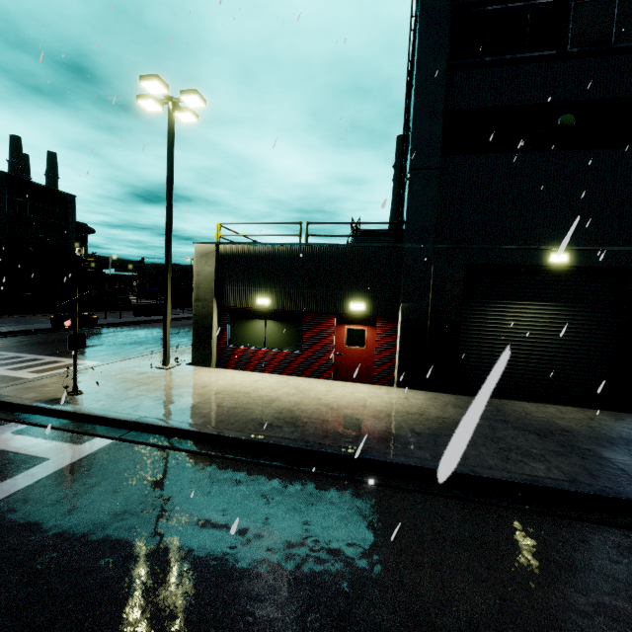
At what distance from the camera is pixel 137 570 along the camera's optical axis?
3682mm

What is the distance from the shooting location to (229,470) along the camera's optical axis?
19.2 feet

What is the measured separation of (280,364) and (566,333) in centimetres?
976

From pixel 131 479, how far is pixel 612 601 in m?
6.79

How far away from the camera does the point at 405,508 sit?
16.5ft

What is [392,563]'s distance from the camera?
3959 millimetres

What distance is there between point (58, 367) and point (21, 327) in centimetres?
1307

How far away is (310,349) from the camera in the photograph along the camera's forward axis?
11.8m

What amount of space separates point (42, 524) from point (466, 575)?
5.57 m

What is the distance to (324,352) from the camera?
1173 cm

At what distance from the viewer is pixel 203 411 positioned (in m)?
7.96

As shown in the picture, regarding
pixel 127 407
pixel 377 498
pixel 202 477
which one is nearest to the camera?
pixel 377 498

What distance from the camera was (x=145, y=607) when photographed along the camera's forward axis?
10.7 ft

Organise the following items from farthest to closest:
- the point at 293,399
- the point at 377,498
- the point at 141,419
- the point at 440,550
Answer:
the point at 293,399 → the point at 141,419 → the point at 377,498 → the point at 440,550

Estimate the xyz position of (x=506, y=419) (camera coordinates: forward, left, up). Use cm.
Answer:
(848, -510, -277)

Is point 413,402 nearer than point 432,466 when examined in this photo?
No

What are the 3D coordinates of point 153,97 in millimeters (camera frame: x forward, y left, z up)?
(11477, 5900, 7944)

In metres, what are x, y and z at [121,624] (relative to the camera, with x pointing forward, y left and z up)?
(3.08, 1.89, -3.01)

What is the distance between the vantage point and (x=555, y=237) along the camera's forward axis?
9.94 meters

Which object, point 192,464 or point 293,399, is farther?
point 293,399

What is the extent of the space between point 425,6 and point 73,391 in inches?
623

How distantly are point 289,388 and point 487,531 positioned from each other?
6642 millimetres
